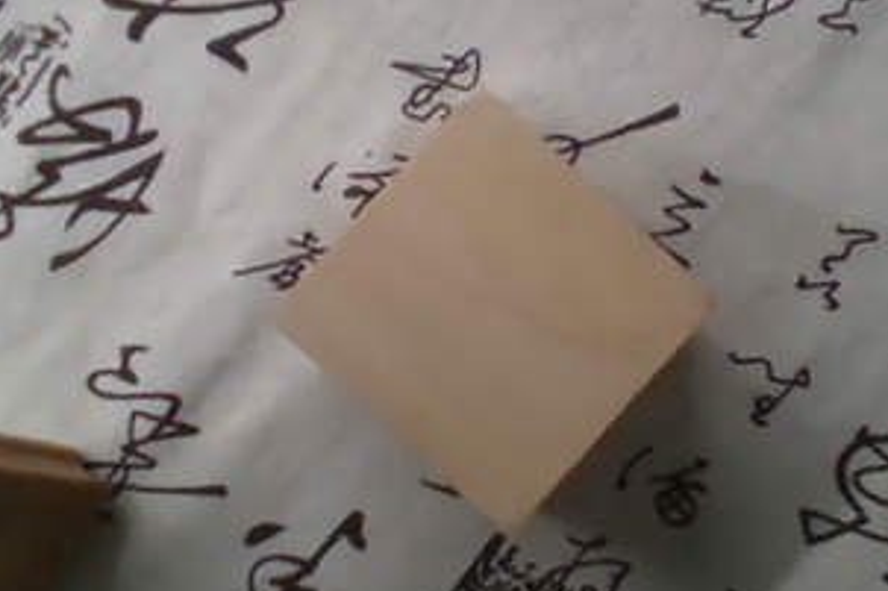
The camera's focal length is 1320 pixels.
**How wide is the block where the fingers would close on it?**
About 6 centimeters.

